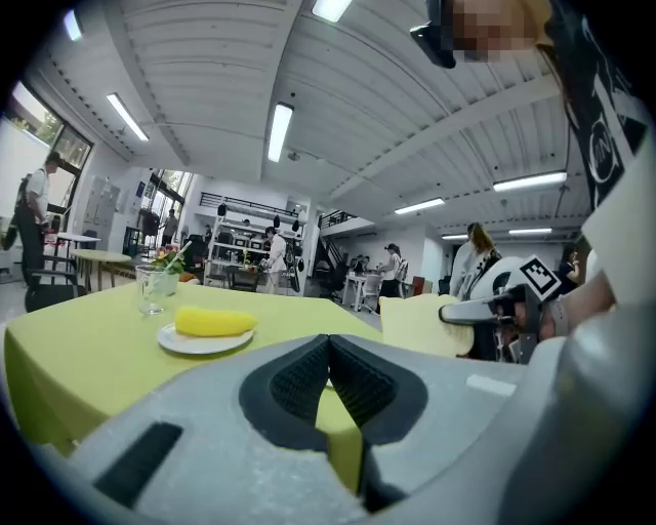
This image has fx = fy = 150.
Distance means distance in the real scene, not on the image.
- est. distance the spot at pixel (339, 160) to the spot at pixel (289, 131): 1.1 m.
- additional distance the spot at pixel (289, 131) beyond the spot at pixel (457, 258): 0.9 m.
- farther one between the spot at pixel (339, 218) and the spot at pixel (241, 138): The spot at pixel (339, 218).
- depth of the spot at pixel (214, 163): 2.8 m.
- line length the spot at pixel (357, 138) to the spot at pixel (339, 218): 3.7 m.
